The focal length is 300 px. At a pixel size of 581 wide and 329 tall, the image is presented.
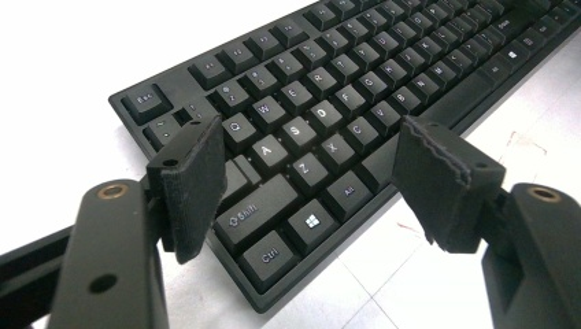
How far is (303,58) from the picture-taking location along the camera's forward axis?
17.4 cm

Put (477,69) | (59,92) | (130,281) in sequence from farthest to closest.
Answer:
(477,69) > (59,92) > (130,281)

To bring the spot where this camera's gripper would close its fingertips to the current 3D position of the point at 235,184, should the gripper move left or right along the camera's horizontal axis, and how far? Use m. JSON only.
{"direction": "left", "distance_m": 0.030}

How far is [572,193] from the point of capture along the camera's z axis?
17.9cm

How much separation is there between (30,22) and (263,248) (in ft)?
0.66

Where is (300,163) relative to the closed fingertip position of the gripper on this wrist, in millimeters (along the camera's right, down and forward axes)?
(0, 4, 35)

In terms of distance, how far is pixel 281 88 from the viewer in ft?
0.55

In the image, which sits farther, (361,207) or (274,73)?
(274,73)

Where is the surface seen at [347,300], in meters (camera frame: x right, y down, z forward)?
(0.026, 0.062, 0.136)

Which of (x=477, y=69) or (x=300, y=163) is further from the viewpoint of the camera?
(x=477, y=69)

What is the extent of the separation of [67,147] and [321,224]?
0.435 ft

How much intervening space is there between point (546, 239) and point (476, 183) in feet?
0.06

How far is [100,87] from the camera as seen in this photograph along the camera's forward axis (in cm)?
16.8

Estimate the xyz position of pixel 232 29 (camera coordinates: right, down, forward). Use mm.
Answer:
(-40, -93, 204)

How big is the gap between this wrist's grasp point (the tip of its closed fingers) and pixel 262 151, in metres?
0.04

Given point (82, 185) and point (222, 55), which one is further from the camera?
point (222, 55)

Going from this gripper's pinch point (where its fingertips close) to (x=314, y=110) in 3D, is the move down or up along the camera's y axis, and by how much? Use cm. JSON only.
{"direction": "up", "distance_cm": 2.4}

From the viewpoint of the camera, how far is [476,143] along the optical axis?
18.8 cm

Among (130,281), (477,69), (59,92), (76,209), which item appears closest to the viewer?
(130,281)

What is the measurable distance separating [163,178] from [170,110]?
88 millimetres

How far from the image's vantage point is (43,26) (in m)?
0.18

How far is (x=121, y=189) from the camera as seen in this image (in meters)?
0.08

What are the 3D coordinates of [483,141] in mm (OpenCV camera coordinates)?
(123, -15, 189)

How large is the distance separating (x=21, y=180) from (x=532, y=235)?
19.4 cm

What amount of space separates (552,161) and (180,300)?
233mm

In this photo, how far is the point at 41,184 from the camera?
0.459 ft

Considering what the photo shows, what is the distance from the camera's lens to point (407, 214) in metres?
0.16
